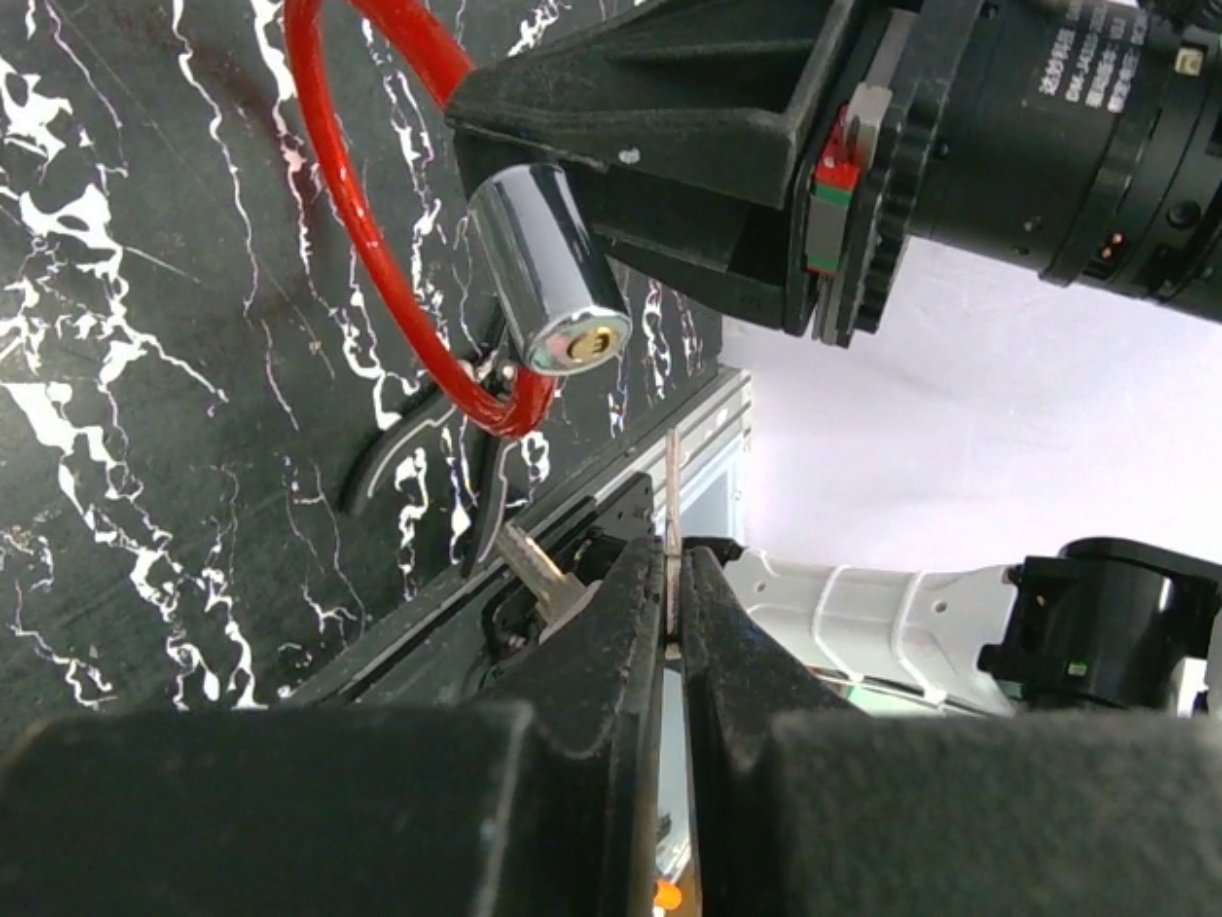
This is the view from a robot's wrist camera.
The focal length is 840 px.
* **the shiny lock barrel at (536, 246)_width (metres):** 0.022
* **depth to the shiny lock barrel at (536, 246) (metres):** 0.173
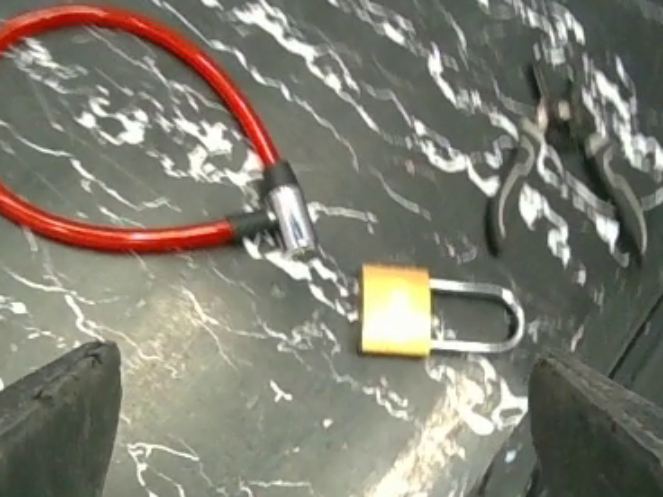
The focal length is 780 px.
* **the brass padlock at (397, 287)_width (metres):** 0.047
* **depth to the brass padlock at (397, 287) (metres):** 0.501
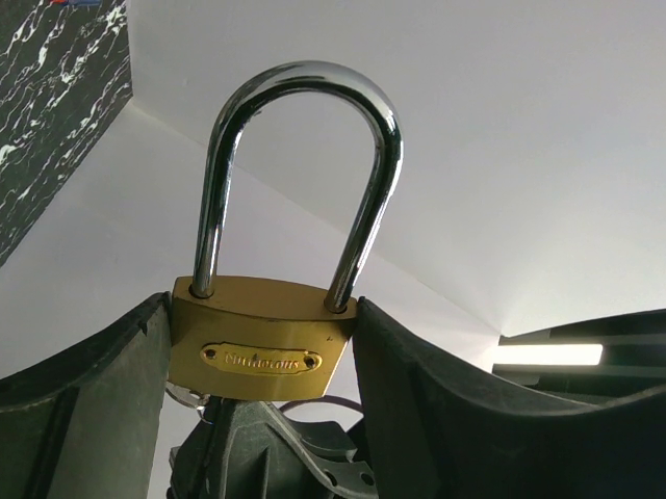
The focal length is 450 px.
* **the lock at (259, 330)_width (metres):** 0.048
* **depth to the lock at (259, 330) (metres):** 0.132
